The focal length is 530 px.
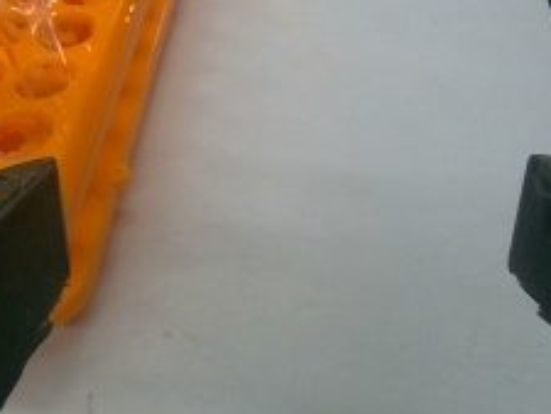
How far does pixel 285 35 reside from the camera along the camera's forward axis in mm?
244

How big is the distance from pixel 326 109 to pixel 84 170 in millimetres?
108

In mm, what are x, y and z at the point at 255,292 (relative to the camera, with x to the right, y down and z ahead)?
(-6, 27, 169)

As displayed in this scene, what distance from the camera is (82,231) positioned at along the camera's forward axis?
15.3cm

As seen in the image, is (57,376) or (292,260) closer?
(57,376)

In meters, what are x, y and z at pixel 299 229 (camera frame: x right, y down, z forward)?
(0.008, 0.007, 0.183)

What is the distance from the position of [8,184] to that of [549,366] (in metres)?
0.15

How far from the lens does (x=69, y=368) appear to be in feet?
0.50

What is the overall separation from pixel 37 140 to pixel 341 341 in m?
0.10

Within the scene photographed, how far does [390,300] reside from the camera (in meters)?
0.17

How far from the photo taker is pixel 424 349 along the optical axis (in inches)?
6.27

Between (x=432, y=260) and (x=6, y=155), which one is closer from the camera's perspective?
(x=6, y=155)

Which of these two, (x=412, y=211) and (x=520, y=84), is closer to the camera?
(x=412, y=211)

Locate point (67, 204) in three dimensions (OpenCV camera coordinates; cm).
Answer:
(-5.4, -0.1, 13.6)

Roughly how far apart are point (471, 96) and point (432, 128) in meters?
0.03

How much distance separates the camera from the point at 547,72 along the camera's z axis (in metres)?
0.23

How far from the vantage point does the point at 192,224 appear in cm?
18.3

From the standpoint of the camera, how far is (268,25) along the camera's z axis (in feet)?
0.82

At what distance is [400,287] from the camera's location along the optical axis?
17.0cm

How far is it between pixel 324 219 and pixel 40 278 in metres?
0.12

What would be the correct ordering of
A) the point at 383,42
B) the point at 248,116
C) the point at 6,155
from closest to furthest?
the point at 6,155 < the point at 248,116 < the point at 383,42

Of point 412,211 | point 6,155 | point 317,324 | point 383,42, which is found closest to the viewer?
point 6,155

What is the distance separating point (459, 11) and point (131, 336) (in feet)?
0.69
